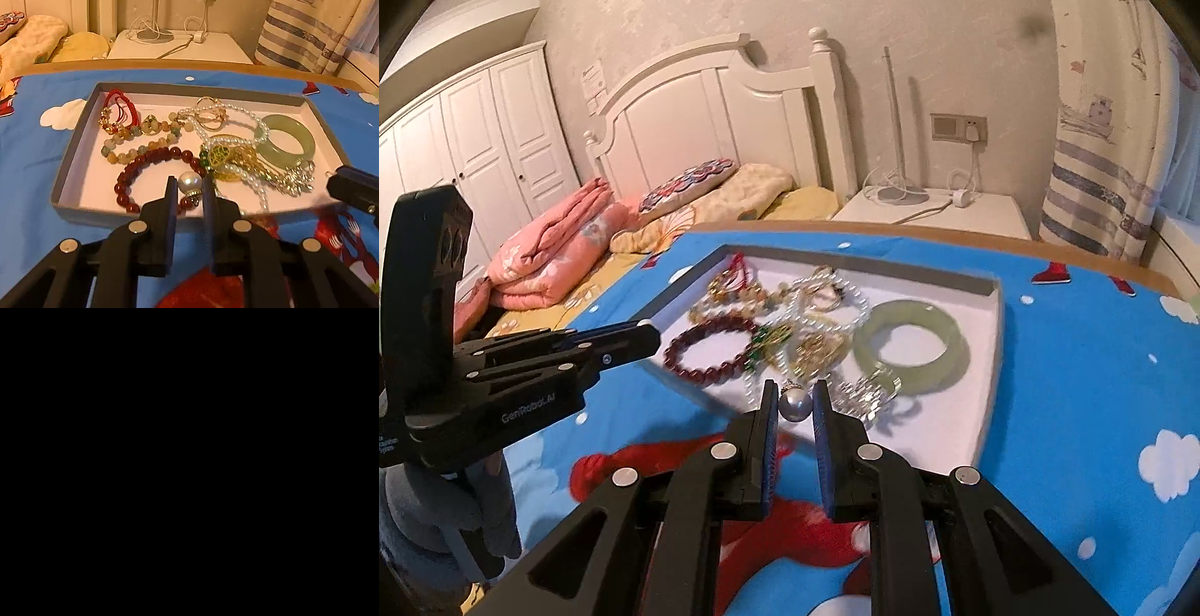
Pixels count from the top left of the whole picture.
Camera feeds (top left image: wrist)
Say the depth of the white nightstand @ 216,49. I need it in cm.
Around 80.0 centimeters.
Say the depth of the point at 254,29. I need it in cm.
Around 94.5 centimeters.
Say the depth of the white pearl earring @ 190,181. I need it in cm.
Around 13.0 centimeters.
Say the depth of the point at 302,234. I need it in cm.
Around 18.6 centimeters.
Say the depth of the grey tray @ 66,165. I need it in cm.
Around 17.6 centimeters.
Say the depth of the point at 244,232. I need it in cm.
Around 7.9 centimeters.
